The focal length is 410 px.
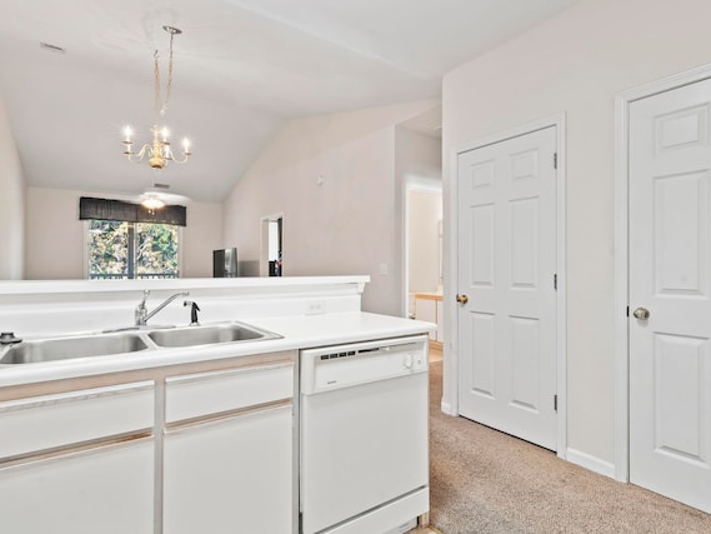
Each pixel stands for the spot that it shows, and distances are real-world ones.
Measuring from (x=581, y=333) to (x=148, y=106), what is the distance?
5970mm

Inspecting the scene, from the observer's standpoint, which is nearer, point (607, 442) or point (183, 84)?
point (607, 442)

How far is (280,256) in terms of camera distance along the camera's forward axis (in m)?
7.07

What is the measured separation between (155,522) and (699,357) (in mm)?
2274

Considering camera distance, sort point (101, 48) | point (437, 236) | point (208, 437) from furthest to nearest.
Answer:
point (437, 236), point (101, 48), point (208, 437)

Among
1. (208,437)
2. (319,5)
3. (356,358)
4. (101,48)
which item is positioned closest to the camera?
(208,437)

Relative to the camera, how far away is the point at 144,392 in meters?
1.23

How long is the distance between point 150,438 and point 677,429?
224 cm

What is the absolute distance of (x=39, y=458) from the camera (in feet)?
3.59

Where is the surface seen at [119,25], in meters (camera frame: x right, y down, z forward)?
(-1.93, -1.97, 3.38)

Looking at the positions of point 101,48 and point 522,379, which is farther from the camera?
point 101,48

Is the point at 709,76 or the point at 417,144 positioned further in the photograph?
the point at 417,144

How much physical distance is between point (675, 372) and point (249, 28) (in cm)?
337

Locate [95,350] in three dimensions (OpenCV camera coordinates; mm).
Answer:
(-1049, 338, 1668)

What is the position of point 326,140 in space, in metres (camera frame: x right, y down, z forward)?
(-0.37, -1.64, 5.35)

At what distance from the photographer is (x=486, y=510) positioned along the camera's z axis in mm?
1856

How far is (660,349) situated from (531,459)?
922mm

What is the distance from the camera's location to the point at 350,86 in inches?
157

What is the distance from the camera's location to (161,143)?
370 cm

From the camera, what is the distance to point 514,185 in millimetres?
2683

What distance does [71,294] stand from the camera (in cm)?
169

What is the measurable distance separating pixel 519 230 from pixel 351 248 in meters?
2.48

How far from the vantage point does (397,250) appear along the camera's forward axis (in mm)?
4326
